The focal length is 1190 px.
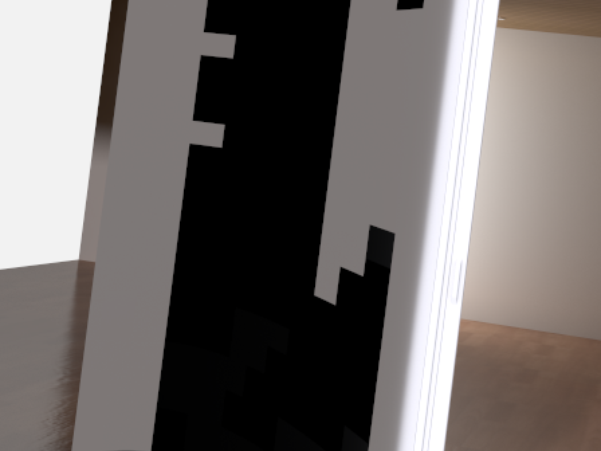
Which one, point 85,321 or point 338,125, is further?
point 85,321

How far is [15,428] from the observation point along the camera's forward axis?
218 inches

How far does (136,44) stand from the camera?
16.0ft

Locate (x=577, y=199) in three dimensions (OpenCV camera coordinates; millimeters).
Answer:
(2498, -232, 10598)

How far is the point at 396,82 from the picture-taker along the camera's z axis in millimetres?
4554

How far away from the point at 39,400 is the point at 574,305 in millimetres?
5894

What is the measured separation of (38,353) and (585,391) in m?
3.57

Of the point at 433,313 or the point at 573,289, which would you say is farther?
the point at 573,289

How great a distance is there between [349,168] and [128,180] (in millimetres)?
931

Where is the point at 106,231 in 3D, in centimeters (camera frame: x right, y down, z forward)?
(-79, 2, 493)

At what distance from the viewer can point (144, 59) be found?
4862mm

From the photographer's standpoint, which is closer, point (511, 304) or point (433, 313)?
point (433, 313)

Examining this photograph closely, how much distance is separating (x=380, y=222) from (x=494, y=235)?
252 inches

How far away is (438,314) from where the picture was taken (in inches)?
179

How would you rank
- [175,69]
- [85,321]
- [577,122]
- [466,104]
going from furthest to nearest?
1. [577,122]
2. [85,321]
3. [175,69]
4. [466,104]

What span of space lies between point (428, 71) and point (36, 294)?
5.71 m

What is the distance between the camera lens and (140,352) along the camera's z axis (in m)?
4.90

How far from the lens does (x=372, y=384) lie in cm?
462

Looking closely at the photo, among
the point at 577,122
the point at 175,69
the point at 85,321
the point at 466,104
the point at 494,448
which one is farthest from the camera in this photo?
the point at 577,122

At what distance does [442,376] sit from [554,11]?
533 cm

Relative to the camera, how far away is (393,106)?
15.0 ft

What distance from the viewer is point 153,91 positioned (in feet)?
15.9

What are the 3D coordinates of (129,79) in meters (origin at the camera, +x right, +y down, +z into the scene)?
(-0.70, -0.59, 4.88)
